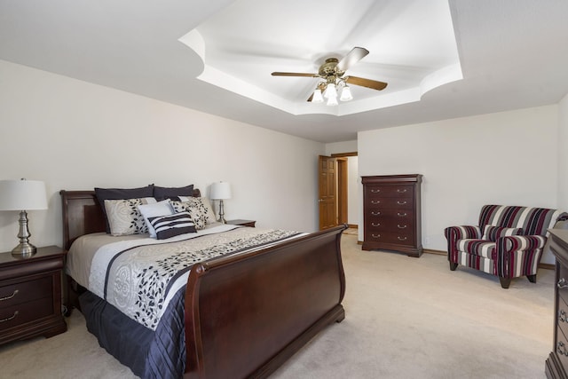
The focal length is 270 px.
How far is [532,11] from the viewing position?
175 cm

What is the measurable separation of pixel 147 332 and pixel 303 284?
1.04m

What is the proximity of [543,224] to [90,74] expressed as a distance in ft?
17.8

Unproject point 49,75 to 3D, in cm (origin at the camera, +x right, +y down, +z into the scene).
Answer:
(-226, -109, 263)

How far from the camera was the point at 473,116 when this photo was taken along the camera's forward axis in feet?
14.4

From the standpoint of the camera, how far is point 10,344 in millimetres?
2145

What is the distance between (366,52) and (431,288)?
106 inches

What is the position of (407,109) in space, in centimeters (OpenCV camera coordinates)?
(179, -115, 396)

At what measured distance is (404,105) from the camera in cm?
377

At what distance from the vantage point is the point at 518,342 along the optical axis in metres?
2.09

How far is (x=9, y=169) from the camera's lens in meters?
2.41

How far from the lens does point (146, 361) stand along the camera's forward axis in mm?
1324

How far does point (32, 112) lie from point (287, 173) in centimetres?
389

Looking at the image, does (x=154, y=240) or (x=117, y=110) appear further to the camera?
(x=117, y=110)

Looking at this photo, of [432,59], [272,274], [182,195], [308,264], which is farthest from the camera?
[182,195]

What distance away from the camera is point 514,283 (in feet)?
10.8

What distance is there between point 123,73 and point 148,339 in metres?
2.38

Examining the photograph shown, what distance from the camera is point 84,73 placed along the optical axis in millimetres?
2650

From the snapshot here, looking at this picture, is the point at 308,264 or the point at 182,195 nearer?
the point at 308,264

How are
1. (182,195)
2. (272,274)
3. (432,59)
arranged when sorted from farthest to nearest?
(182,195) > (432,59) > (272,274)

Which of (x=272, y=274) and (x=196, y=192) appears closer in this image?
(x=272, y=274)

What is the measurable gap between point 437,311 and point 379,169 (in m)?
3.13

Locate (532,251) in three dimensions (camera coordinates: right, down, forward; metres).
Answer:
(2.87, 0.72, 3.17)
